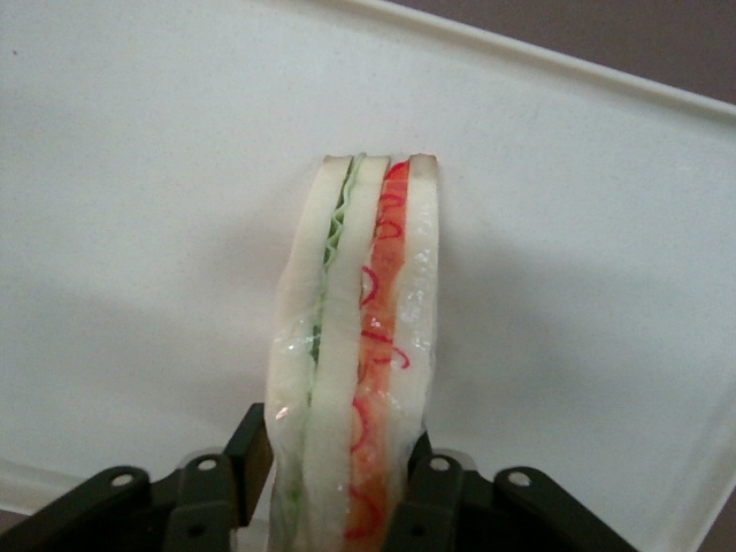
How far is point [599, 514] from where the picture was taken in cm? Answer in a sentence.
As far as I can tell, point [599, 514] is 22.8 cm from the camera.
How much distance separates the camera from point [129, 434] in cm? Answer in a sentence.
From where the picture was taken, point [129, 434] is about 22.3 cm away.
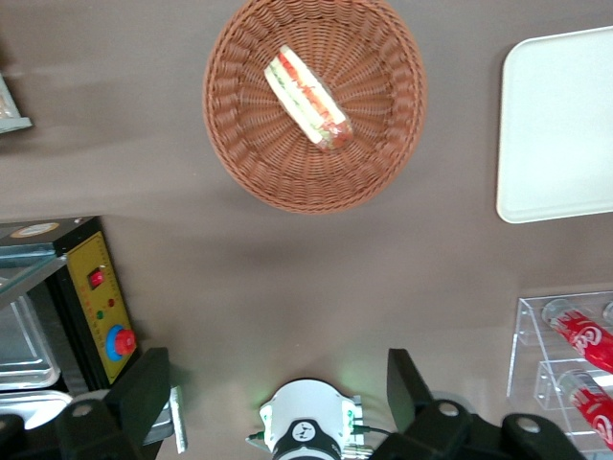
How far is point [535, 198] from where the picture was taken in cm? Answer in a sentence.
As far as I can tell, point [535, 198] is 58.6 cm from the camera.
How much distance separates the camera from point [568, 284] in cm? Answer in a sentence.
From where the picture was taken, point [568, 284] is about 64.3 cm away.
